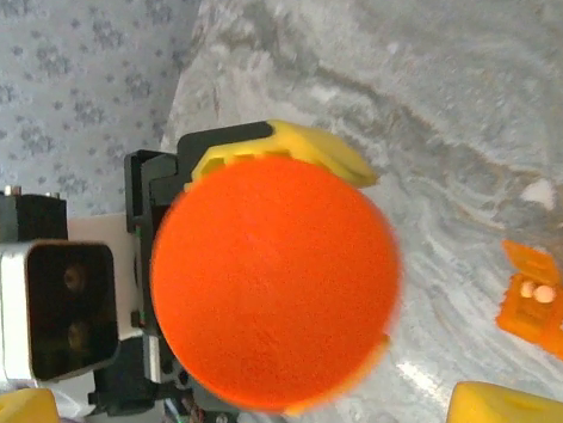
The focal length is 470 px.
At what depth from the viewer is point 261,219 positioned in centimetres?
8.6

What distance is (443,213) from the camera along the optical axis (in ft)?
1.209

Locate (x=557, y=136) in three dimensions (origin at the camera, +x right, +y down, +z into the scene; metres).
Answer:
(0.180, -0.048, 0.318)

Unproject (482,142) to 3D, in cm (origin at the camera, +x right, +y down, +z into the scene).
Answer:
(14.6, -5.0, 35.3)

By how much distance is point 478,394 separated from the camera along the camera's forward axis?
84 millimetres

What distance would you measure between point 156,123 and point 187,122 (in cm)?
13.4

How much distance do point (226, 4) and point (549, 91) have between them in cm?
43.1

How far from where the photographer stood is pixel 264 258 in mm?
85

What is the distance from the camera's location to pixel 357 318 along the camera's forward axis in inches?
3.20

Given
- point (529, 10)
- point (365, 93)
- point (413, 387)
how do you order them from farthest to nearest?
point (365, 93)
point (413, 387)
point (529, 10)

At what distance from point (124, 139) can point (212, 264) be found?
0.710 metres

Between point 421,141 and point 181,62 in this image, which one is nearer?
point 421,141

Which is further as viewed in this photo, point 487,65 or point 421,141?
point 421,141

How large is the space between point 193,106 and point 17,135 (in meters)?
0.257

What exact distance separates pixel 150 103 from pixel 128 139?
0.069m

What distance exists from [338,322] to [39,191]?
719 millimetres

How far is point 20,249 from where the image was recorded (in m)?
0.126

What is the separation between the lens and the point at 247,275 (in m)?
0.086

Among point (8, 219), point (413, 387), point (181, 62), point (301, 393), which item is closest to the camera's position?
point (301, 393)

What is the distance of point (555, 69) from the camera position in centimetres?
32.3

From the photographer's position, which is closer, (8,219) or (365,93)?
(8,219)

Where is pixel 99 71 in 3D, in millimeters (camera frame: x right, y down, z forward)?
(-270, -207, 678)

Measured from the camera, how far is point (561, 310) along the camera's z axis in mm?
283
